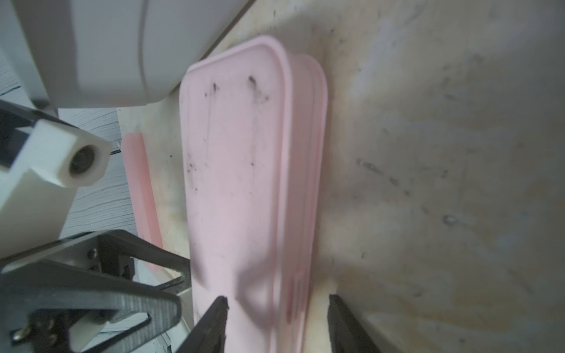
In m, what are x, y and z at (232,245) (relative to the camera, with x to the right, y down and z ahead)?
(-0.023, 0.028, 0.098)

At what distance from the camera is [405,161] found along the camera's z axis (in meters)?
0.06

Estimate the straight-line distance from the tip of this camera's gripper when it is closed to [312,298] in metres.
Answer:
0.02

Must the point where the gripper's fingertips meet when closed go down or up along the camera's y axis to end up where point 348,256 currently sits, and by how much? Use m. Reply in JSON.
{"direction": "up", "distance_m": 0.023}

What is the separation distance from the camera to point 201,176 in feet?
0.36

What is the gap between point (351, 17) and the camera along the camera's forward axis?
2.63 inches

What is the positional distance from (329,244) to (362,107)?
0.05 metres

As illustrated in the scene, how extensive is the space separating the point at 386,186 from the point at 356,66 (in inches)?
1.57

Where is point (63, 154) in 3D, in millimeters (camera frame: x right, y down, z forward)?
(-118, -16, 108)

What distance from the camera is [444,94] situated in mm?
54

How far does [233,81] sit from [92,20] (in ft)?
0.26

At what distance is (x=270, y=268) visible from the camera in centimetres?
8.0

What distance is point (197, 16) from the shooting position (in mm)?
100

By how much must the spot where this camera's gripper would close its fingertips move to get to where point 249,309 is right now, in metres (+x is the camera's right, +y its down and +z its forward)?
(-0.015, 0.005, 0.000)

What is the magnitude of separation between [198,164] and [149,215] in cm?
25.3

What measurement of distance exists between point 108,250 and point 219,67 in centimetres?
15.1

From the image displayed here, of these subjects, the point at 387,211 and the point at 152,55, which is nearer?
the point at 387,211

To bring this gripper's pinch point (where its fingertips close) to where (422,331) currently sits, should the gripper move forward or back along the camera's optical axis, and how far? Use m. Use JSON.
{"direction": "back", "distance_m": 0.029}

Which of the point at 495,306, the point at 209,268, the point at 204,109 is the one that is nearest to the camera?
the point at 495,306

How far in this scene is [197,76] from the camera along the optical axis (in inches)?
3.78

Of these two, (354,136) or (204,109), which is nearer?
(354,136)

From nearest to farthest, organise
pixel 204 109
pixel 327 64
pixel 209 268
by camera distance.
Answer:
1. pixel 327 64
2. pixel 204 109
3. pixel 209 268

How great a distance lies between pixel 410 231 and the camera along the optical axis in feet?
0.21

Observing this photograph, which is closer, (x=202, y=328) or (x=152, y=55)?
(x=202, y=328)

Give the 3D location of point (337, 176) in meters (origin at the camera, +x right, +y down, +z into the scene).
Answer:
(0.024, -0.003, 0.080)

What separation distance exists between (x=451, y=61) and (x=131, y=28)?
13.9cm

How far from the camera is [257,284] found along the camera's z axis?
0.09m
